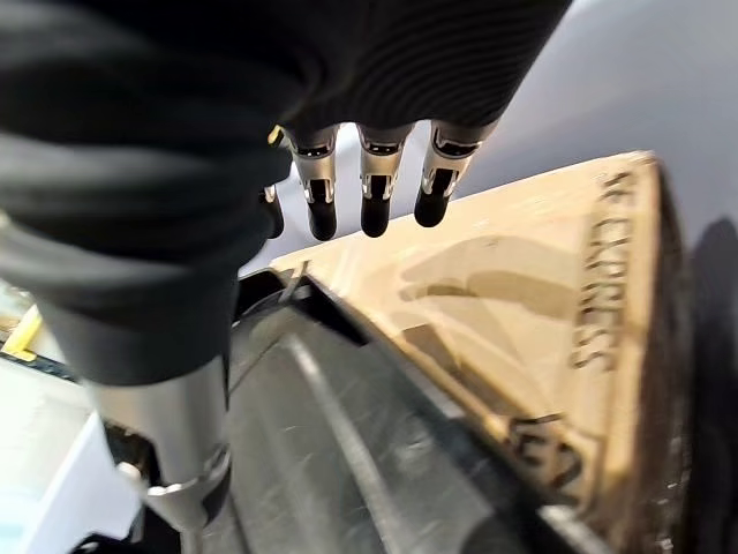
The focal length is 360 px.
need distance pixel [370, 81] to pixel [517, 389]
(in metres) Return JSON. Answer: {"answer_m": 0.104}
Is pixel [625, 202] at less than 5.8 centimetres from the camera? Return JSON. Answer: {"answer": false}
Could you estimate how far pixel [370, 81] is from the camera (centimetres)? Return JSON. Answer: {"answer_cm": 7.3}
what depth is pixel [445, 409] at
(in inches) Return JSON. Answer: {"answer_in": 4.1}
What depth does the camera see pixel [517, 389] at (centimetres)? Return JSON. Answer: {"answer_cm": 12.3}
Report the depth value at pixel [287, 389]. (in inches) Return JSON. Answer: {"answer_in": 5.9}
